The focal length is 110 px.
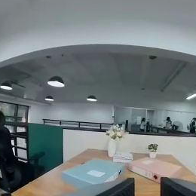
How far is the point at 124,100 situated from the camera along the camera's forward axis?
235.61 inches

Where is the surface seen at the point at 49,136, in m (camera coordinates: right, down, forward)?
(-0.662, 0.476, 1.511)

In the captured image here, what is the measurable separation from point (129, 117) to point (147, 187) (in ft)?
18.023

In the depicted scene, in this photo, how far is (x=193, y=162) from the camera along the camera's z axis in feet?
2.865

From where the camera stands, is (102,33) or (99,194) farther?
(102,33)

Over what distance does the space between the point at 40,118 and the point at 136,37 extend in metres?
7.398

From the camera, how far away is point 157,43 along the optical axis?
4.572 feet

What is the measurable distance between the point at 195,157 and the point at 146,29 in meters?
1.916

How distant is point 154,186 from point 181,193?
0.597 m

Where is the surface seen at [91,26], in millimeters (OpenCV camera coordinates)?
(-161, -1093, 1758)

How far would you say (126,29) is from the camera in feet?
5.166

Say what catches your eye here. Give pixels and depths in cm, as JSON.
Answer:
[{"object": "blue folder", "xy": [92, 172], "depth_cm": 55.3}, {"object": "pink folder", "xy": [154, 167], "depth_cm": 56.3}]

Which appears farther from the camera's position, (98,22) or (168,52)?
(98,22)

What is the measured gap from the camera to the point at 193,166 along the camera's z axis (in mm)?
860

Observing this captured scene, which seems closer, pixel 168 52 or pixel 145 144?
pixel 145 144

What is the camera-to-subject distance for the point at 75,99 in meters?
6.893

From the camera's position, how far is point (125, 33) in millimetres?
1562

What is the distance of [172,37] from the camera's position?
1.356 metres
